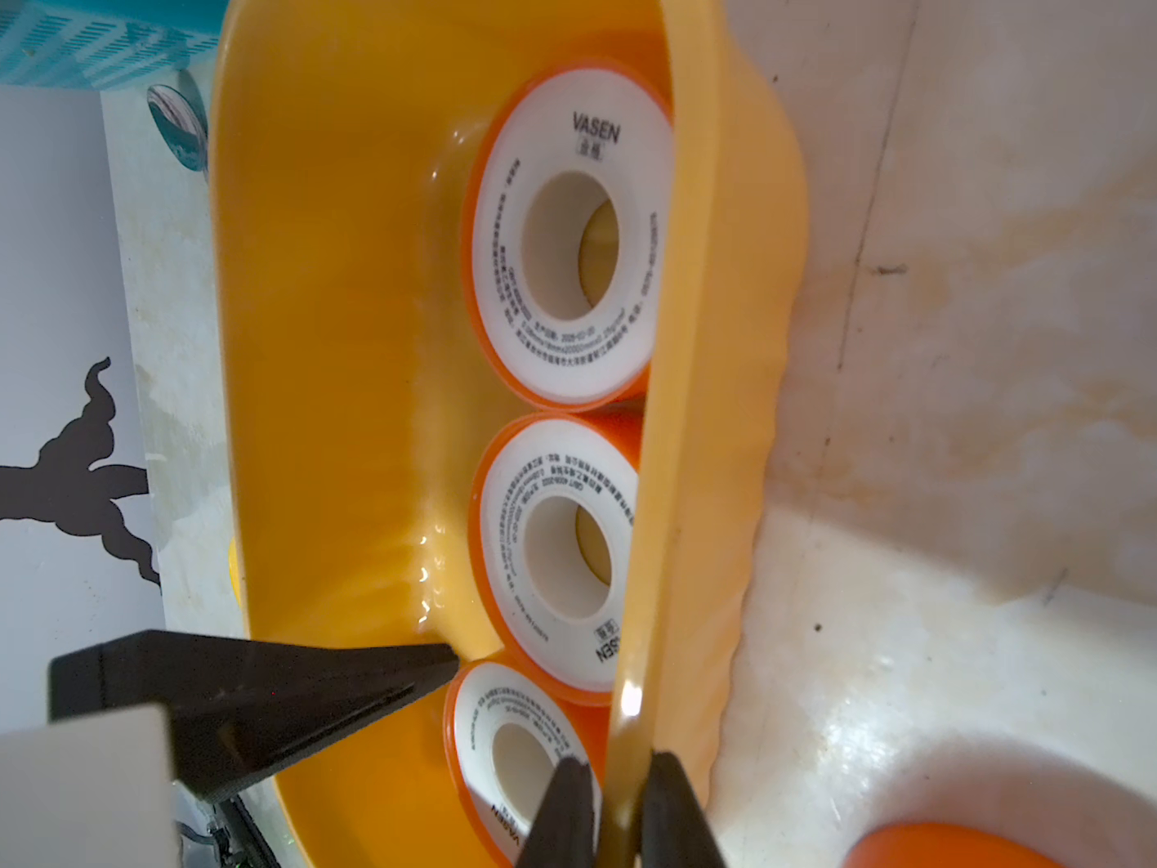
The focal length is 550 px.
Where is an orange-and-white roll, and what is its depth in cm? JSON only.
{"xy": [550, 529], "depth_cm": 15.6}
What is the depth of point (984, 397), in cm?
10.2
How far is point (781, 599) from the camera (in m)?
0.14
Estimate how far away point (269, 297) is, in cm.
17.2
